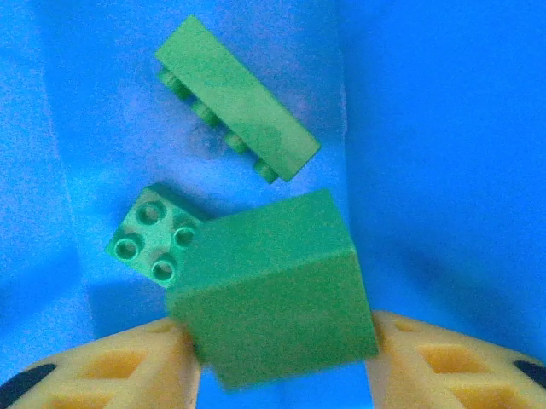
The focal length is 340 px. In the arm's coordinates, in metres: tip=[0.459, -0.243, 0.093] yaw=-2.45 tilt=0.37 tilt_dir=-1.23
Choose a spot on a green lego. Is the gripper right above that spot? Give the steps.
Green lego: at (273, 285)
Where the gripper would land: (281, 330)
Offset right in the picture ≈ -0.003 m
Offset up in the picture ≈ 0.020 m
Picture right, in the arm's axes = (cos(yaw), sin(yaw)) = (cos(-2.45), sin(-2.45)) = (-0.770, -0.638)
Picture up, in the arm's axes = (-sin(yaw), cos(yaw)) = (0.638, -0.770)
Move = offset right × picture right + offset up × picture up = -0.003 × (-0.770, -0.638) + 0.020 × (0.638, -0.770) = (0.015, -0.013) m
Goal = tip + move = (0.459, -0.243) + (0.015, -0.013) = (0.474, -0.256) m
Length of the move = √(0.015² + (-0.013)²) = 0.01985 m
Lined up (within 0.02 m)? 0.01985 < 0.02, so yes
